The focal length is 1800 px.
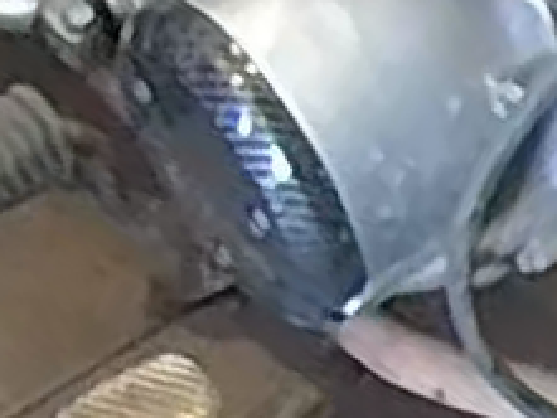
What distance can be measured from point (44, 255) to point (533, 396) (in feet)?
1.366

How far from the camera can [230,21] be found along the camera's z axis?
0.574 m

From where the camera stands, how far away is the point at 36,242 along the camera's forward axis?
3.206 ft

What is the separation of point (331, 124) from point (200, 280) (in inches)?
16.60

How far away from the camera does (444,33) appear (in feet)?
1.896

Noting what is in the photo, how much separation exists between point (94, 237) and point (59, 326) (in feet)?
0.168

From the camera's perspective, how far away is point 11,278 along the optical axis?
0.978m

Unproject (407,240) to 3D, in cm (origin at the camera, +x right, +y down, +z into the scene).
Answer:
(4.2, 1.0, 58.4)

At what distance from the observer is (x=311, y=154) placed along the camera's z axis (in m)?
0.567

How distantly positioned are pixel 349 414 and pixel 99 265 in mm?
168

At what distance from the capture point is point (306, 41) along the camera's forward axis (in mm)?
568

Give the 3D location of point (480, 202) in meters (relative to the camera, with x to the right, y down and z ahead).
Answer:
(0.065, -0.002, 0.576)

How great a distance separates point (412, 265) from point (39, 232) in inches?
16.68

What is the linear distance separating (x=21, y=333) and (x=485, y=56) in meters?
0.463

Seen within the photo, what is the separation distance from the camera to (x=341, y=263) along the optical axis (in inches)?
22.99

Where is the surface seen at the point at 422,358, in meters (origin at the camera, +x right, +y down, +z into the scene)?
(0.054, 0.057, 0.678)

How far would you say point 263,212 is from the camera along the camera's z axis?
587mm

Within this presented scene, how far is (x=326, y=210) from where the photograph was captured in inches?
22.50
